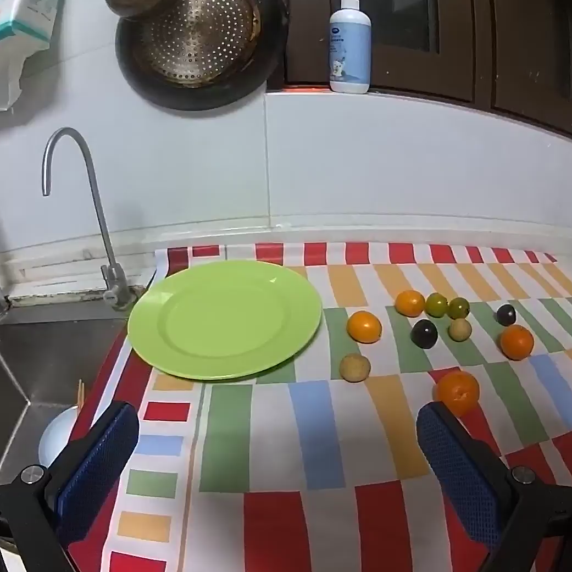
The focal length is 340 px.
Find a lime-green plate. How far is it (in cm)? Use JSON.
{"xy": [221, 319], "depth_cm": 38.7}
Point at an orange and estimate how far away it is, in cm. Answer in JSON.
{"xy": [456, 389], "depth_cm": 25.1}
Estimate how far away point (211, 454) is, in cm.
24.7
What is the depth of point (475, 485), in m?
0.062
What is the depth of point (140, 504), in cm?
20.6
